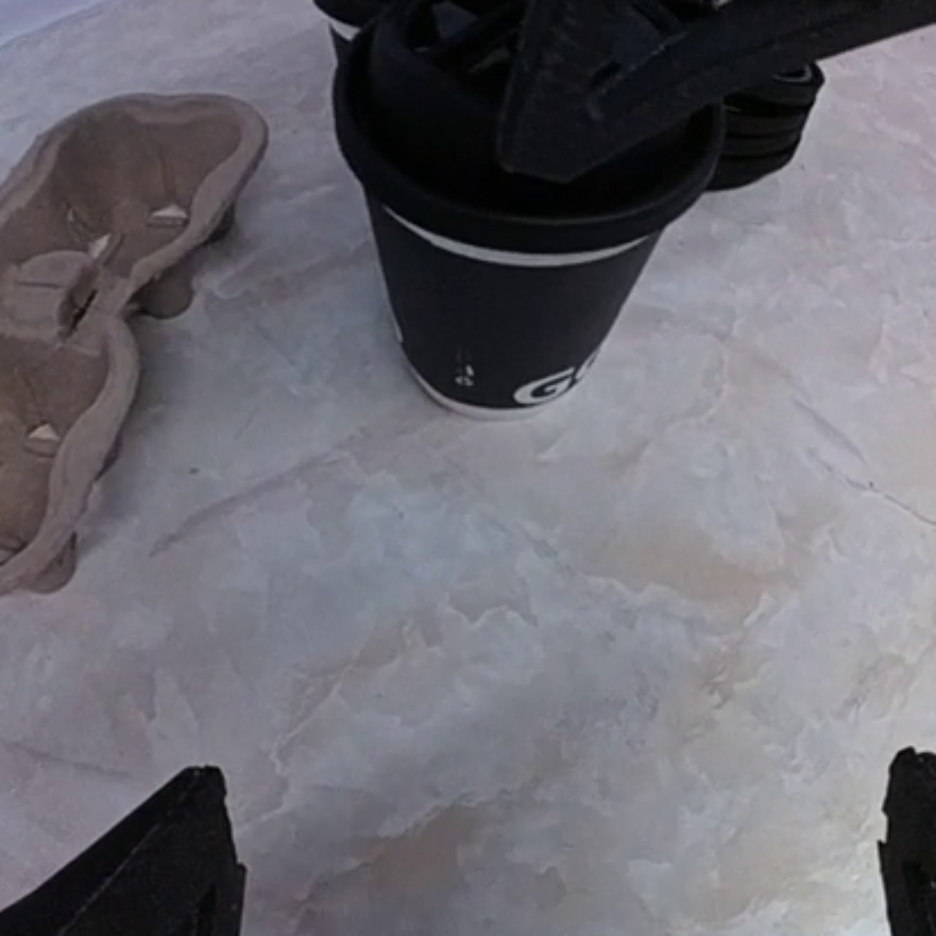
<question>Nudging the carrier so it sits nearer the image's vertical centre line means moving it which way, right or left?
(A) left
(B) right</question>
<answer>B</answer>
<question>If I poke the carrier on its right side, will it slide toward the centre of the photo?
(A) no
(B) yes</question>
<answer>A</answer>
